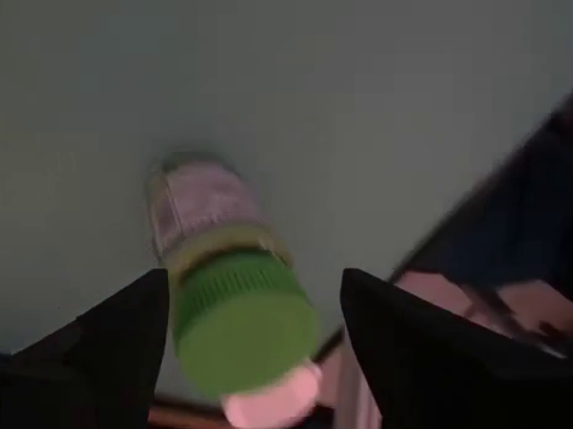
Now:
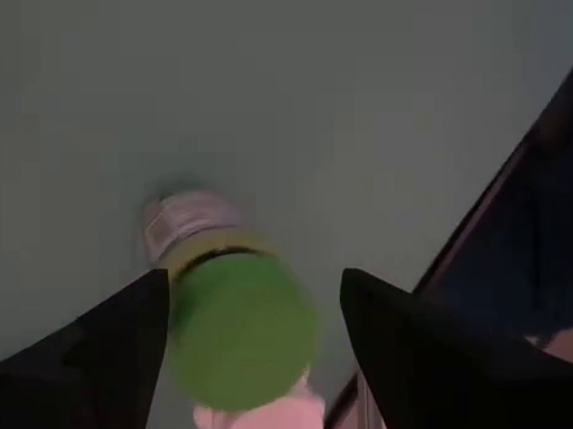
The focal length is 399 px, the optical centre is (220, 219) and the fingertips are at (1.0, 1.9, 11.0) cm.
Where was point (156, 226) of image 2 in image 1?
[161, 207]
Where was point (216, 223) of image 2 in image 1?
[224, 218]
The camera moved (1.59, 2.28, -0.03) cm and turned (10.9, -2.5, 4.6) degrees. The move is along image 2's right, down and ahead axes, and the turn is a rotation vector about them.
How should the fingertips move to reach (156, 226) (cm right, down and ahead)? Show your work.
Match in image 1: (161, 207)
Lens distortion: small
With the camera's turn undone = (161, 207) rotated by (-10.9, 2.5, -4.6) degrees = (180, 287)
Parallax in y = 287 - 226 = 61 px
Pixels from centre = 287 - 219 = 68 px
Depth = (focal length × move down - pixels from centre × move ahead) / parallax = (399 × 2.28 - 68 × (-0.03)) / 61 = (909.72 - (-2.04)) / 61 = 911.76 / 61 = 14.9 cm
Right of the camera = (x - centre x) × depth / focal length = (156 - 220) × 14.9 / 399 = -2.4 cm
Down from the camera = (y - centre y) × depth / focal length = (226 - 219) × 14.9 / 399 = 0.3 cm
Offset = (right, down, depth) - fingertips = (-2.4, 0.3, 14.9) - (1.0, 1.9, 11.0) = (-3.4, -1.6, 3.9) cm
Between the fingers? no
